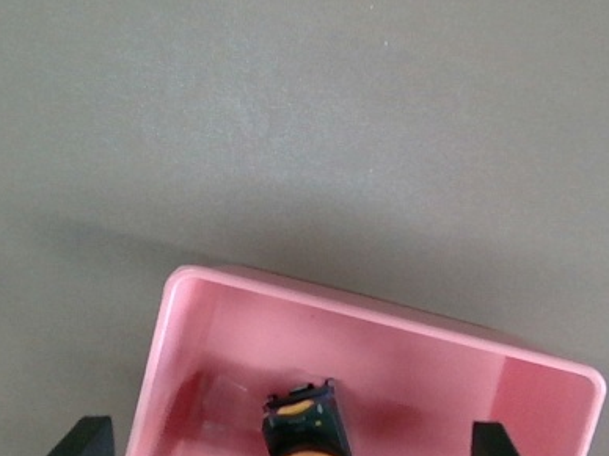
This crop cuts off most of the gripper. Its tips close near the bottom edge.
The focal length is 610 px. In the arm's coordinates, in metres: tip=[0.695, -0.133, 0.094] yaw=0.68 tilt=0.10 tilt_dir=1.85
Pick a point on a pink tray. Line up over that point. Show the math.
Pink tray: at (242, 334)
Where the gripper would land: (302, 351)
Offset right in the image ≈ -0.025 m
Offset up in the image ≈ 0.007 m
Image right, in the arm's axes = (cos(yaw), sin(yaw)) = (cos(0.68), sin(0.68)) = (0.778, 0.629)
Image up, in the arm's axes = (-sin(yaw), cos(yaw)) = (-0.629, 0.778)
Move = offset right × image right + offset up × image up = -0.025 × (0.778, 0.629) + 0.007 × (-0.629, 0.778) = (-0.024, -0.010) m
New position = tip + move = (0.695, -0.133) + (-0.024, -0.010) = (0.671, -0.143) m
Length of the move = √((-0.024)² + (-0.010)²) = 0.026 m
Already lined up (within 0.02 m)? 0.026 ≥ 0.02, so no
